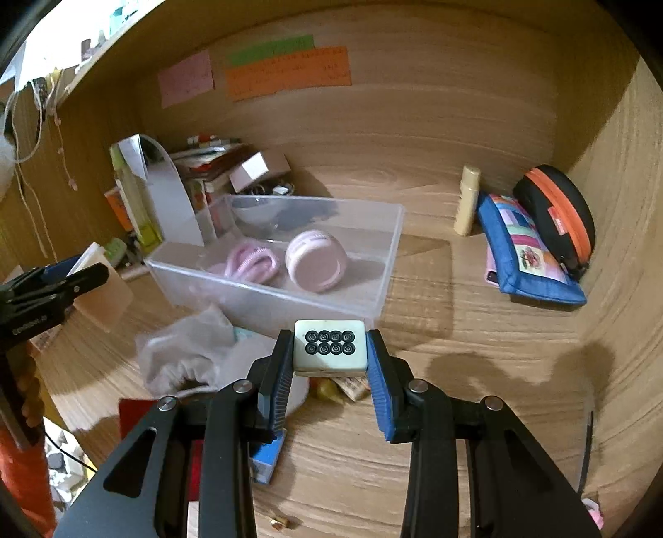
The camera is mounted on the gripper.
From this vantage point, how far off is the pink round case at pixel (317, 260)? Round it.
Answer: approximately 10 inches
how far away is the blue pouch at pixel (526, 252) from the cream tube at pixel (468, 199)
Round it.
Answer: approximately 5 inches
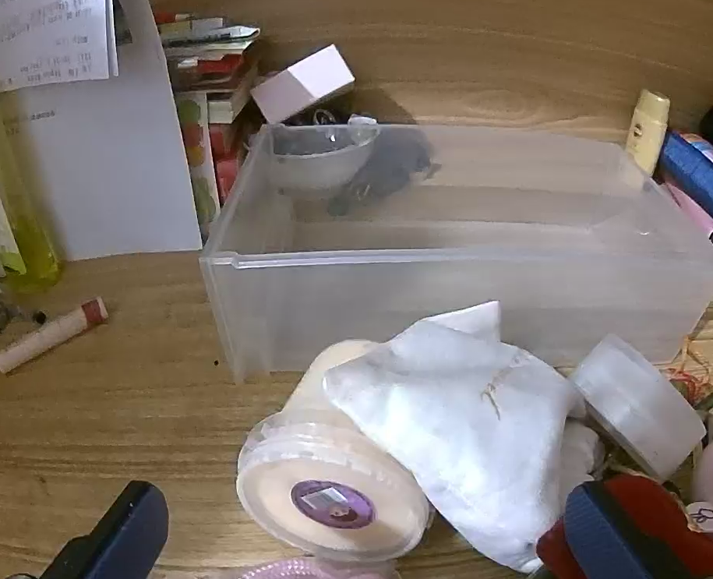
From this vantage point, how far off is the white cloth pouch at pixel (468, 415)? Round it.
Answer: approximately 5 inches
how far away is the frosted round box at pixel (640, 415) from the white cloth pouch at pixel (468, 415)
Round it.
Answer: approximately 3 inches
